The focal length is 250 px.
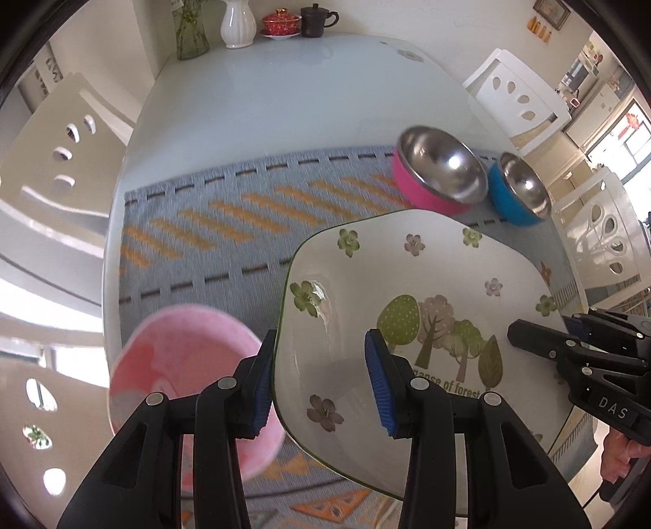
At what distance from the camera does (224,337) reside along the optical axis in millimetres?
178

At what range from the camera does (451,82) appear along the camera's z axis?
43.9 cm

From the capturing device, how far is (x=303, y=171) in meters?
0.271

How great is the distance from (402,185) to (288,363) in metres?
0.214

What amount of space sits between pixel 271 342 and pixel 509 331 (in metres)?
0.143

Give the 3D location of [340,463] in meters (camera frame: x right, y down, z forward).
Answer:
(0.007, 0.082, 0.084)

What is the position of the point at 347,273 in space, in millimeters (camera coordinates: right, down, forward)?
(14, 1, 140)

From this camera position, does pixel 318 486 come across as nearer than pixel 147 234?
Yes

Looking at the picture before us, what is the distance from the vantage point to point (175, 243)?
227 mm

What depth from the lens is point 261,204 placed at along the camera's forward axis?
0.252 metres

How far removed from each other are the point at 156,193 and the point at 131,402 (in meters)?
0.226

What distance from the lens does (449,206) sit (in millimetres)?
218

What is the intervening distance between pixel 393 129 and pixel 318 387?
0.355m

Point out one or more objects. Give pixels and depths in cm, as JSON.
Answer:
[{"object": "pink bowl", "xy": [191, 387], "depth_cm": 18.3}, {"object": "mat", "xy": [244, 228], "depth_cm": 24.1}]

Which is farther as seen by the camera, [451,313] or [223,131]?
[223,131]

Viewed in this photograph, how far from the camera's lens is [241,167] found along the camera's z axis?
0.264 m

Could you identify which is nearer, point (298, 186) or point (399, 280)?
point (399, 280)

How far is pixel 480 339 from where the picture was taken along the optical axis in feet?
0.433
